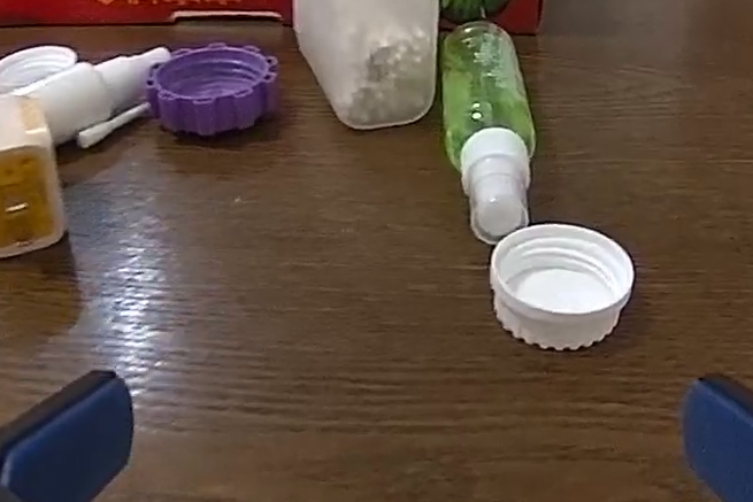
Q1. Is the white cap near column 563, row 286 too broad to fit between fingers with a 9 centimetres opening?
A1. no

Q2. So if the cream plug adapter near column 9, row 177 were to go to where the purple cap near column 213, row 91 is, what's that move in the camera's left/right, up/down and forward/back? (Unit: cm)
A2. right 5.0; up 3.4; forward 8.1

Q3. Is the purple cap near column 213, row 91 on the right-hand or left-hand side of the white cap near column 563, row 286 in this picture?
A3. left

Q4. With respect to the white cap near column 563, row 286, does the white dropper bottle near column 95, row 85 appear down or up in the frame?
A4. up

Q5. Which way does the white dropper bottle near column 95, row 85 need to move, left or right, to be horizontally centred in the photo?
A5. right

Q6. State whether the white dropper bottle near column 95, row 85 lies to the right or left of the green spray bottle near column 486, row 114 as seen in the image.
A6. left

Q7. Should the white cap near column 563, row 286 go down or up in the frame in order to reach the green spray bottle near column 486, row 114?
A7. up

